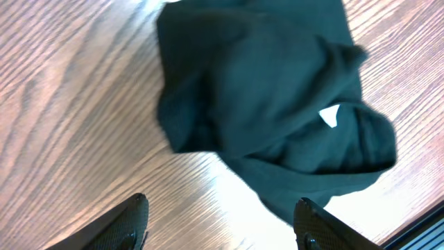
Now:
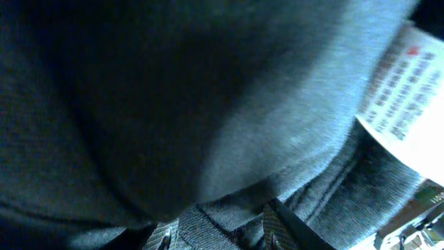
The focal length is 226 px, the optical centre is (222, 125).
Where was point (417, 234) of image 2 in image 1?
out of view
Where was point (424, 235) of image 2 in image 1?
out of view
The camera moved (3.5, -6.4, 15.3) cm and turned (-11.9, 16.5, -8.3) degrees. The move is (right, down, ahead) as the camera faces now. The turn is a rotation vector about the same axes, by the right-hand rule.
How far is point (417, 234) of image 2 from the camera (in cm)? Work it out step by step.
In image 1: out of view, so can't triangulate
Estimated depth ~ 30.0 cm
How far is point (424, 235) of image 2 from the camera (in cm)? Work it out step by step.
In image 1: out of view, so can't triangulate
Estimated depth ~ 29.2 cm
